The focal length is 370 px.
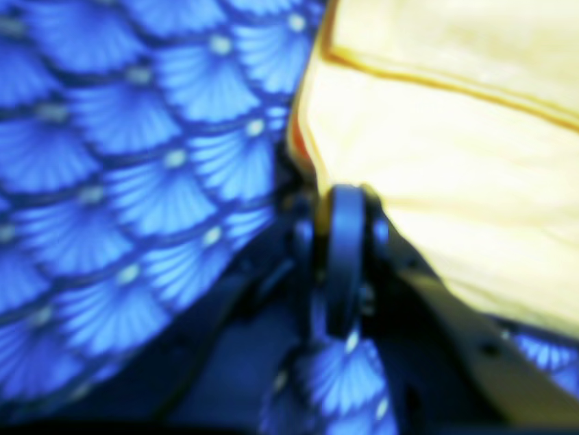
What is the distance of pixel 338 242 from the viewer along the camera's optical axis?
3.67 inches

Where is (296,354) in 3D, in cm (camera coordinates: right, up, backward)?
(0.3, -4.7, -12.7)

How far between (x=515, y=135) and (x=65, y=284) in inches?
6.31

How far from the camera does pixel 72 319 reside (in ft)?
0.39

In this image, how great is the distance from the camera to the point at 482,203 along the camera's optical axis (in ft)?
0.42

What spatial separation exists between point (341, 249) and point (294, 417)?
0.07 meters

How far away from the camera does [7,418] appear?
0.386 ft

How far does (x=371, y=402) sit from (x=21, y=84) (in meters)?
0.15

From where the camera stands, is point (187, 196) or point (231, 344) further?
point (187, 196)

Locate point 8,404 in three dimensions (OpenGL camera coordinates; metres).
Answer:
(-0.084, -0.056, -0.118)

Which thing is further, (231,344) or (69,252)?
(69,252)

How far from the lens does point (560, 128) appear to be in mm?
132

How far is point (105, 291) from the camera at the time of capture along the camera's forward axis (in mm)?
121

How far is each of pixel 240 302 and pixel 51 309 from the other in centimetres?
7.8

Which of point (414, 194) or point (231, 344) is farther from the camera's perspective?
point (414, 194)

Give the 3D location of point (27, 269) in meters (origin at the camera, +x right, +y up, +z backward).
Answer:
(-0.078, -0.016, -0.119)

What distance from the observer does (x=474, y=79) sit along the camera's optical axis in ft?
0.43

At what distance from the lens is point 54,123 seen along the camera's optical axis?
12.0 centimetres

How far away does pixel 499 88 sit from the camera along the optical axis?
131mm

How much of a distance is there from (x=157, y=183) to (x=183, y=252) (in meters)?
0.02
